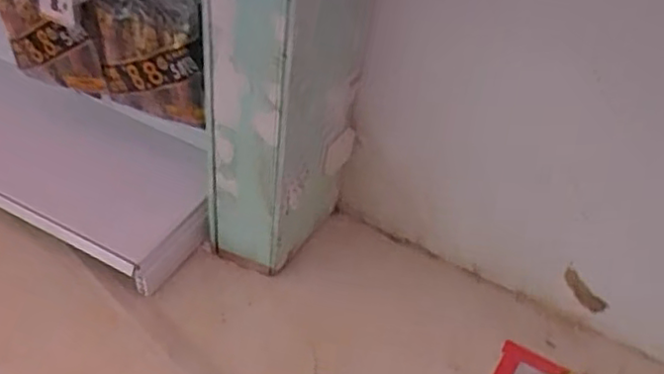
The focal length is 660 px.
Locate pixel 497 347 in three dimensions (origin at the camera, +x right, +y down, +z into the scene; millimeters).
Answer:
(345, 337, 1377)

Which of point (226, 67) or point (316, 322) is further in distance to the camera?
point (316, 322)

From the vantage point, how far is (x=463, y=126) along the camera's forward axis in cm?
137.9

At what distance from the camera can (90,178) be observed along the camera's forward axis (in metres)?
1.954

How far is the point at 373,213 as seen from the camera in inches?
62.08

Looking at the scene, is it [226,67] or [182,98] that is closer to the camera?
[226,67]

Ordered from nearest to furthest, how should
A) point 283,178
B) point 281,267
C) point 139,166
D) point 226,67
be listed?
point 226,67 → point 283,178 → point 281,267 → point 139,166

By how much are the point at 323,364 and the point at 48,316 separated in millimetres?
590

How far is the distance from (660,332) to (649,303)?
0.068 metres

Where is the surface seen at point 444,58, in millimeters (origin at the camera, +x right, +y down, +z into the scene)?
(208, -236, 1247)

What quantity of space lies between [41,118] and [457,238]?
1.296 m

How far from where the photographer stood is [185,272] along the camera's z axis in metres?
1.454

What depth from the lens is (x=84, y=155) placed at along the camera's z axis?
1956 mm

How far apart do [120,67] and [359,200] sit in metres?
0.607

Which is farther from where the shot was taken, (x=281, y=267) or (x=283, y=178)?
(x=281, y=267)

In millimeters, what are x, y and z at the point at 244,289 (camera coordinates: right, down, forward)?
(-194, 228, 1452)

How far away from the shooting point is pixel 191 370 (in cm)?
133.2

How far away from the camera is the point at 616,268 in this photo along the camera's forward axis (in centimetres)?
140.1

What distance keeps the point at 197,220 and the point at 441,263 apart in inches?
22.61

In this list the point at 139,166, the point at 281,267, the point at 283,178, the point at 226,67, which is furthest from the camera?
the point at 139,166

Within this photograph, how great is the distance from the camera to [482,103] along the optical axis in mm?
1329

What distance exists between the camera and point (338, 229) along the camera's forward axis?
5.075ft

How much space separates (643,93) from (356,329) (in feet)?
2.393
